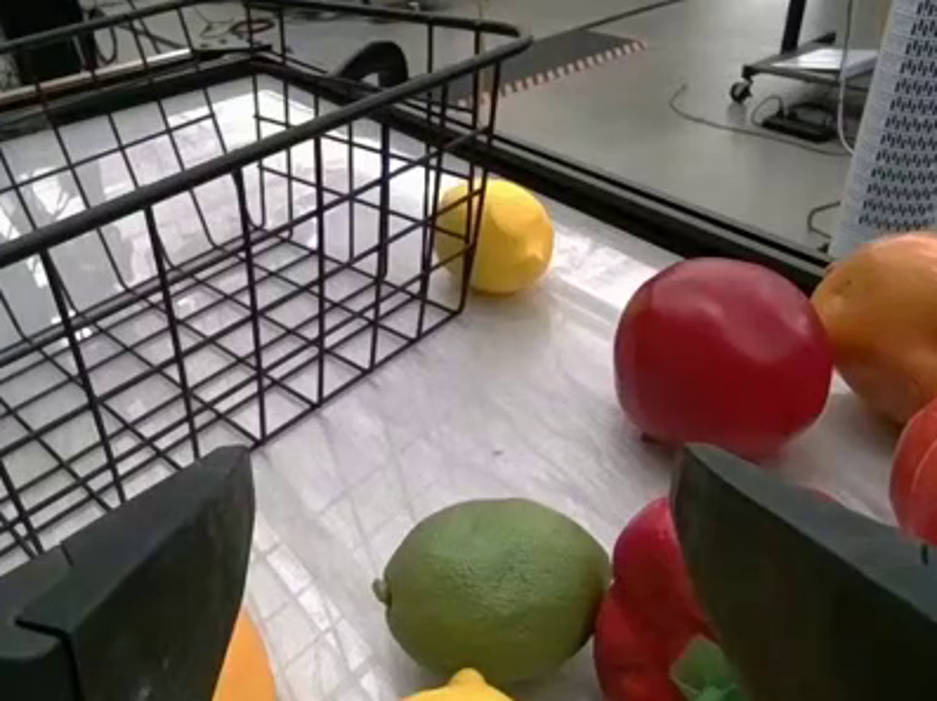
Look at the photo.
1. When the round green lime-like fruit at x=494, y=591 and the red round fruit at x=723, y=357 are slid together sideways, which edge of the red round fruit at x=723, y=357 makes contact, right or left?
left
2. If the arm picks up objects in order from the left of the image to the right, which does it grab first, the red round fruit at x=723, y=357 or the round green lime-like fruit at x=494, y=591?
the round green lime-like fruit
3. If the items were listed from top to bottom as they appear in the image, would the round green lime-like fruit at x=494, y=591 come before the red round fruit at x=723, y=357?
no
